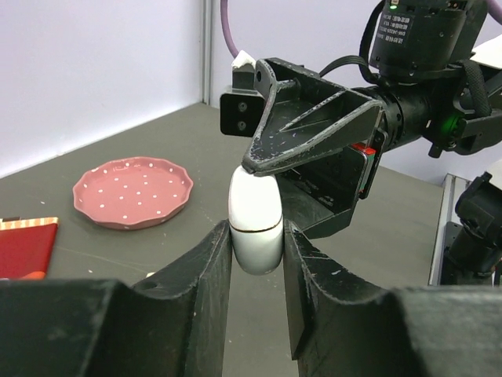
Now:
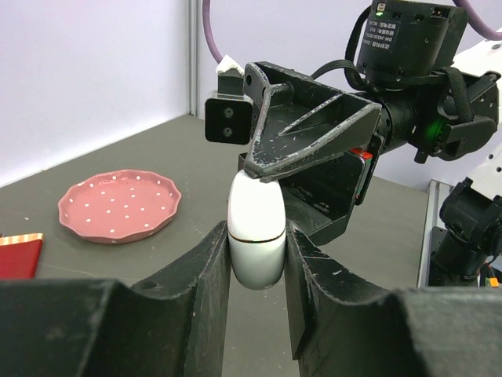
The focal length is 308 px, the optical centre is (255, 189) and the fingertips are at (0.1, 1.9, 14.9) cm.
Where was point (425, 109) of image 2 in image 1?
[441, 103]
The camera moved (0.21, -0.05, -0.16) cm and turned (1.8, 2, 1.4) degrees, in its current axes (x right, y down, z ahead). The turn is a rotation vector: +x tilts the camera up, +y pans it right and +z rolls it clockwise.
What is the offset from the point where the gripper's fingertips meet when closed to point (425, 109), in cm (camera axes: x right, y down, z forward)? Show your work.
In image 1: (441, 103)
Lens distortion: small
With the camera's turn undone = (441, 103) rotated by (-1.8, -2, -1.4) degrees = (423, 111)
Shift in x = 423 - 425 = -2 px, too small to triangulate
Depth ≈ 25.7 cm
Right of the camera ≈ 14.4 cm
Down from the camera ≈ -6.7 cm
Offset = (right, down, depth) - fingertips = (14.4, -6.7, 25.7) - (0.1, 1.9, 14.9) = (14.3, -8.6, 10.8) cm
Between the fingers? no
